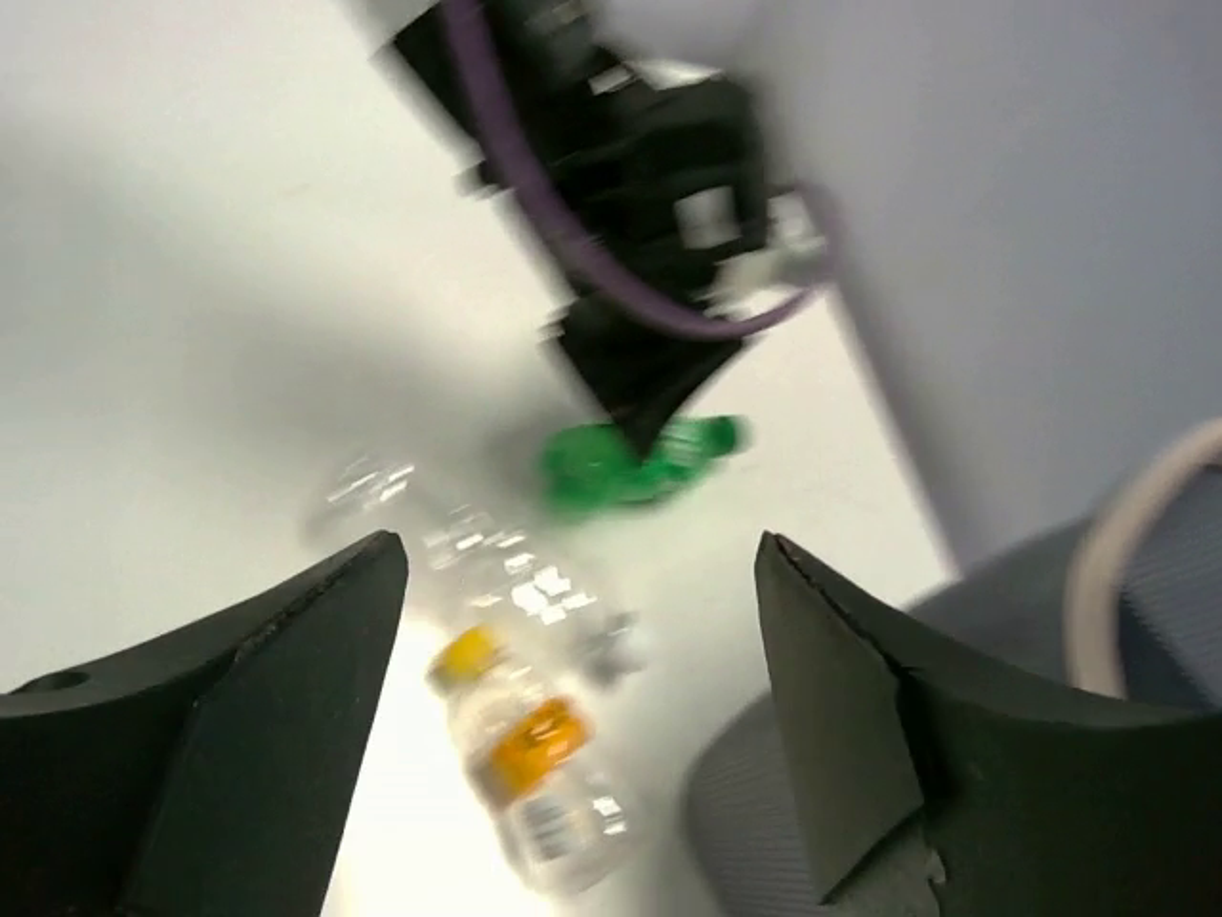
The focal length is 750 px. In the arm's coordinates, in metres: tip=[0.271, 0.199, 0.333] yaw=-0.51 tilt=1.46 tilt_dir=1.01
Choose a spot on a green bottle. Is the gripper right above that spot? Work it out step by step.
Green bottle: pixel (592, 469)
Spot straight below the gripper: (369, 788)
Error right in the image ≈ 0.102 m
Error up in the image ≈ 0.192 m
Image right, in the arm's axes = (cos(yaw), sin(yaw)) = (cos(-0.51), sin(-0.51)) = (0.873, -0.488)
Image up, in the arm's axes = (-sin(yaw), cos(yaw)) = (0.488, 0.873)
Move = error right × image right + error up × image up = 0.102 × (0.873, -0.488) + 0.192 × (0.488, 0.873) = (0.183, 0.118) m
New position = tip + move = (0.271, 0.199) + (0.183, 0.118) = (0.454, 0.317) m
Length of the move = √(0.183² + 0.118²) = 0.218 m
Lined up (within 0.02 m)? 0.218 ≥ 0.02, so no
